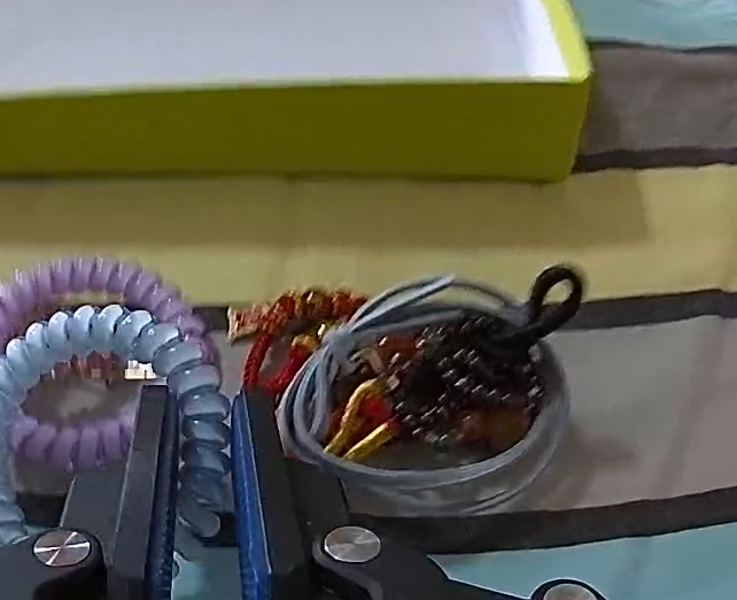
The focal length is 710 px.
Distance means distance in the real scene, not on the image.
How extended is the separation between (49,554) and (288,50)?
7.36 inches

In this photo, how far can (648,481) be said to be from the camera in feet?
0.457

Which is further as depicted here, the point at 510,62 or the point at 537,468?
the point at 510,62

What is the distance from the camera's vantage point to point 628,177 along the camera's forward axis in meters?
0.190

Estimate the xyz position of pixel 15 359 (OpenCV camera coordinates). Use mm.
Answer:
(-65, 12, 121)

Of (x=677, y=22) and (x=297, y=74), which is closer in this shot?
(x=297, y=74)

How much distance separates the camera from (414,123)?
0.171 m

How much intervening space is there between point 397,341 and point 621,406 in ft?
0.179

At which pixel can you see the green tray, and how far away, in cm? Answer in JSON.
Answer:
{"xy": [157, 133], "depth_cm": 17.3}

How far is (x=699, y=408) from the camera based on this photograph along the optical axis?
14.9cm

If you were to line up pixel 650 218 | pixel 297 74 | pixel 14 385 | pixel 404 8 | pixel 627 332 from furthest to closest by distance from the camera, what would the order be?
1. pixel 404 8
2. pixel 297 74
3. pixel 650 218
4. pixel 627 332
5. pixel 14 385

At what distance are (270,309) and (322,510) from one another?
0.241ft

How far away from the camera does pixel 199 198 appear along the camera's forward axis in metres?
0.184

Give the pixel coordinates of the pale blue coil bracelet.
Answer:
(20,381)

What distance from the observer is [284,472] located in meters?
0.095

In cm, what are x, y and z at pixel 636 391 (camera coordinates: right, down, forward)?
(6.1, 2.1, 15.2)

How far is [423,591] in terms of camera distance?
0.073 metres

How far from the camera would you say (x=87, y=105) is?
164mm

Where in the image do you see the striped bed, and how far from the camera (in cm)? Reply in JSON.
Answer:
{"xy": [720, 564], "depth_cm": 12.7}

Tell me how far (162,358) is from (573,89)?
11.4 centimetres
